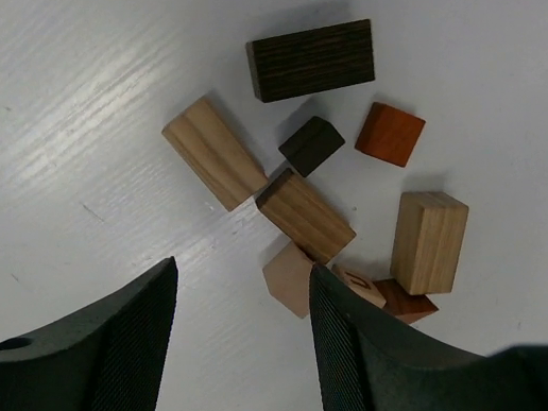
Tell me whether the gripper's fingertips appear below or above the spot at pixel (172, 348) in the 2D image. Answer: The gripper's fingertips appear above the spot at pixel (172, 348) in the 2D image.
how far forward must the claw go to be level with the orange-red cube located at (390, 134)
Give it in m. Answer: About 0.107 metres along the axis.
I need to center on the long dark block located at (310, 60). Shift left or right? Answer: Right, no doubt.
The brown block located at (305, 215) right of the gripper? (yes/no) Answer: Yes.
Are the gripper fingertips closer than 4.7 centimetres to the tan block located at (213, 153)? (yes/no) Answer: No.
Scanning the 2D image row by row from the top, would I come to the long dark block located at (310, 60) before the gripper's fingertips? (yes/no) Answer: Yes.
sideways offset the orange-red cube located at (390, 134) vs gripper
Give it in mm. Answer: It comes to 81 millimetres to the right.
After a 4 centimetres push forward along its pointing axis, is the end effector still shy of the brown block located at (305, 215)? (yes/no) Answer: Yes.
